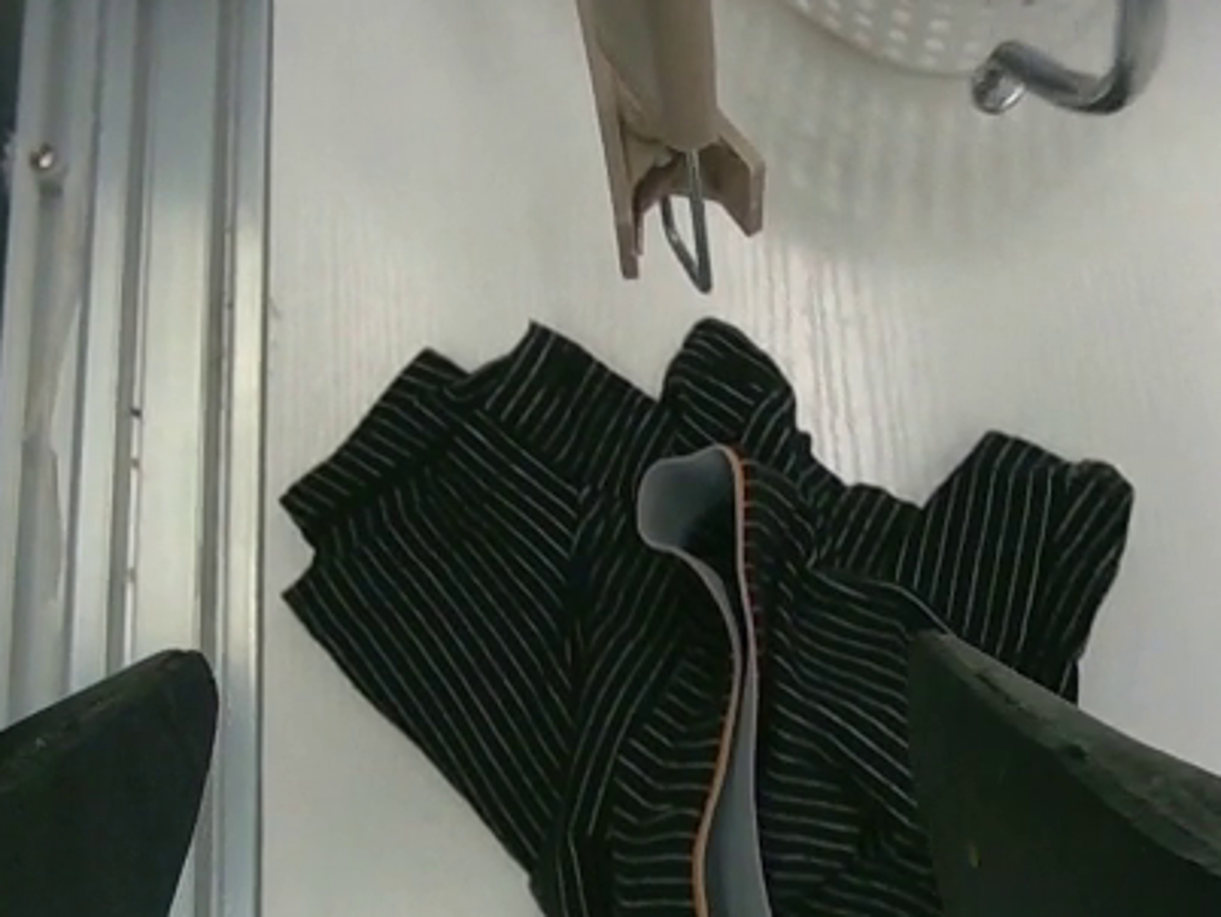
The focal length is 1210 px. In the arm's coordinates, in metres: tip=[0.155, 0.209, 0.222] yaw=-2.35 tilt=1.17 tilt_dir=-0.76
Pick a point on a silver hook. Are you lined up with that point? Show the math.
Silver hook: at (1022, 68)
Spot straight below the gripper: (624, 777)
Error right in the picture ≈ 0.127 m
Error up in the picture ≈ 0.213 m
Picture right, in the arm's axes = (cos(yaw), sin(yaw)) = (cos(-2.35), sin(-2.35)) = (-0.703, -0.711)
Picture up, in the arm's axes = (-sin(yaw), cos(yaw)) = (0.711, -0.703)
Move = error right * picture right + error up * picture up = 0.127 * (-0.703, -0.711) + 0.213 * (0.711, -0.703) = (0.062, -0.240) m
Target = tip + move = (0.155, 0.209) + (0.062, -0.240) = (0.217, -0.031) m
Length of the move = sqrt(0.062^2 + (-0.240)^2) = 0.248 m
Lined up (within 0.02 m)? 0.248 >= 0.02, so no
